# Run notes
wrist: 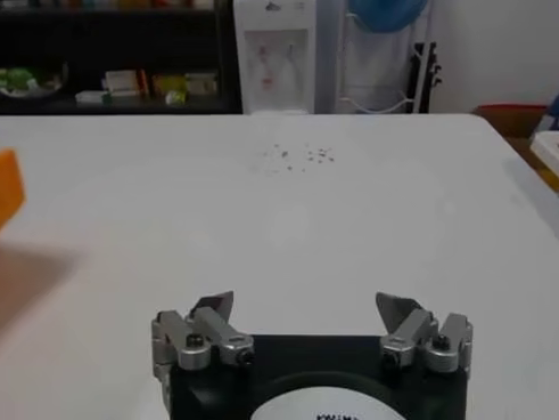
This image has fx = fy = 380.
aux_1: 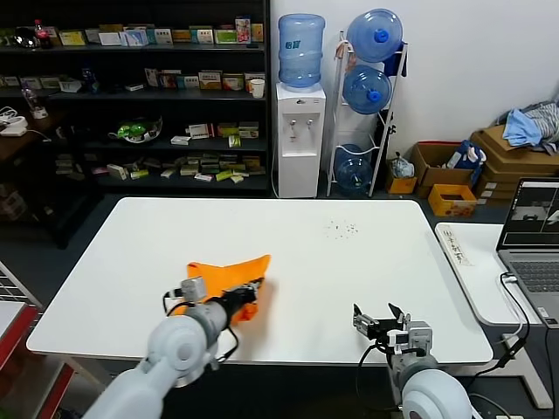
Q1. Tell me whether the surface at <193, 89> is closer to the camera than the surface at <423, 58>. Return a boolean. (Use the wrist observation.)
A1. false

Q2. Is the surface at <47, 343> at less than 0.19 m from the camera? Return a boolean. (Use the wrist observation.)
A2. false

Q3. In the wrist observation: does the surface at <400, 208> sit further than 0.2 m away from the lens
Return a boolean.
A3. true

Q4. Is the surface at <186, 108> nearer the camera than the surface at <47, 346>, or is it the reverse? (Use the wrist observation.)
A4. the surface at <47, 346>

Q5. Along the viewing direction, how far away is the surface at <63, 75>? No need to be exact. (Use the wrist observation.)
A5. approx. 1.8 m

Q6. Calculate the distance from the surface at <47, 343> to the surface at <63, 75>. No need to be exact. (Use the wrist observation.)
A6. approx. 1.9 m

